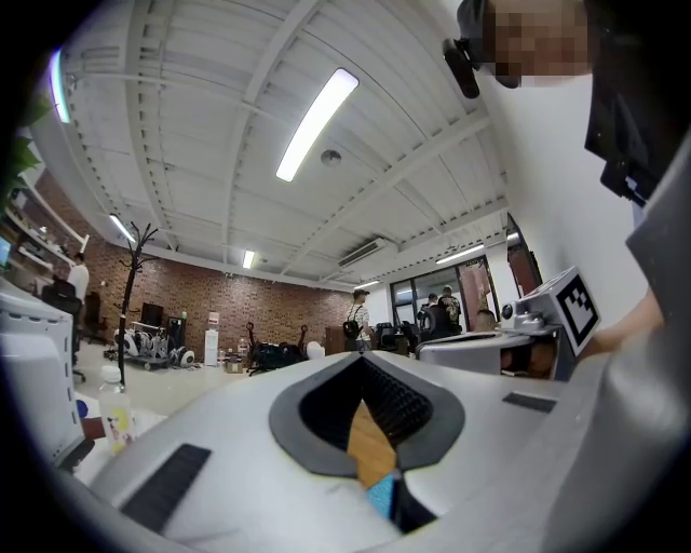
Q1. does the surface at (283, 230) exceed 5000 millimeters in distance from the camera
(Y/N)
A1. N

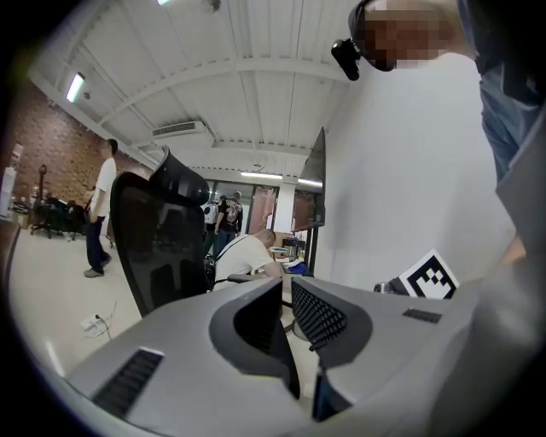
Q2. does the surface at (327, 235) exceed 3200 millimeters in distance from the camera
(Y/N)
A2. N

